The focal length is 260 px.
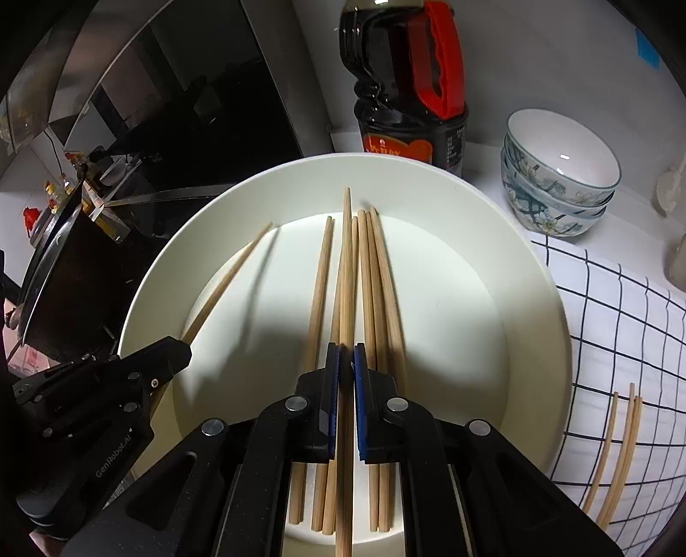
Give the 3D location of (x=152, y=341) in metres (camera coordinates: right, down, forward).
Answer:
(-0.161, 0.041, 0.177)

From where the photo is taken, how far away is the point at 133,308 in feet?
0.53

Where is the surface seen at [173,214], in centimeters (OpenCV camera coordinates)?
(-29.3, -13.4, 36.9)

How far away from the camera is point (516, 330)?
0.14 meters

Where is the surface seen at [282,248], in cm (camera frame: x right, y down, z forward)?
(-5.4, -3.8, 22.6)

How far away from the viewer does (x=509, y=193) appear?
19.4 centimetres

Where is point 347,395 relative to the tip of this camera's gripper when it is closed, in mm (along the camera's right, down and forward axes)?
(1, 13, -8)

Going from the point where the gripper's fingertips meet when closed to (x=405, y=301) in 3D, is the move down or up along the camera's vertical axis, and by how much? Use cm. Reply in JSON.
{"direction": "up", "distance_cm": 3.0}

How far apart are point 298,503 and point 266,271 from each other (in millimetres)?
181

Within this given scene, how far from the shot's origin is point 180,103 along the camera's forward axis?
0.23 metres

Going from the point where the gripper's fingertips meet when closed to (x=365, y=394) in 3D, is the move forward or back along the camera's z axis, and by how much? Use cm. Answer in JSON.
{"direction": "back", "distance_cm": 4.3}

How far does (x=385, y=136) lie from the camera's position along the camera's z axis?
0.18m

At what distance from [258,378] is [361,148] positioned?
0.28 metres

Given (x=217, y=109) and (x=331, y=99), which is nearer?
(x=217, y=109)

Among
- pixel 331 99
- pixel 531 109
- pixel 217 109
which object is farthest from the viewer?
pixel 331 99

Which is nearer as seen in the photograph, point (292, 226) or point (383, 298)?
point (383, 298)

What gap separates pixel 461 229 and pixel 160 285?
24.0 cm

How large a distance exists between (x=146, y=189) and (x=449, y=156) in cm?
65.7

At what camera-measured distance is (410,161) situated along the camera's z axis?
166 millimetres

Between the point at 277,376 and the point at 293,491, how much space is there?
80 mm

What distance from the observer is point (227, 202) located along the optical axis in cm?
20.2

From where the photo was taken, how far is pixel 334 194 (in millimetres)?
213

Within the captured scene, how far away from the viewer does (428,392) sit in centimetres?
14.7

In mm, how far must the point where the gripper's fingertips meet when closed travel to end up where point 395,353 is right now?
42

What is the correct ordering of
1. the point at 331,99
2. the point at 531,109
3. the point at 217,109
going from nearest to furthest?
1. the point at 531,109
2. the point at 217,109
3. the point at 331,99

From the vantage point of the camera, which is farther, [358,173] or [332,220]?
[332,220]

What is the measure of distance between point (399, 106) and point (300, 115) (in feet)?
0.41
